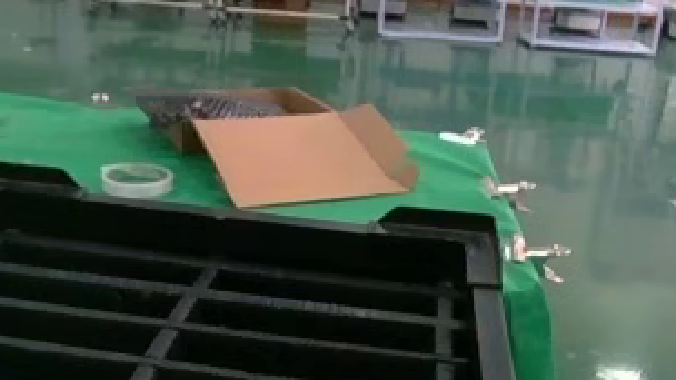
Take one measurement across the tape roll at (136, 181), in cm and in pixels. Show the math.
Actual size ≈ 8.7 cm
Opposite edges: (101, 181), (172, 181)
Size in the image = 172 − 101 = 71 px
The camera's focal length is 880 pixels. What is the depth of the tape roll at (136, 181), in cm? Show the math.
Depth = focal length × actual size ÷ size in the image = 880 × 8.7 ÷ 71 = 107.8 cm
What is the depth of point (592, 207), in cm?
334.5
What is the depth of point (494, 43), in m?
6.11
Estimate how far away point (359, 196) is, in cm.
105.1
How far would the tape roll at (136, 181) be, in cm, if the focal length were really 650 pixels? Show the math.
Depth = focal length × actual size ÷ size in the image = 650 × 8.7 ÷ 71 = 79.6 cm
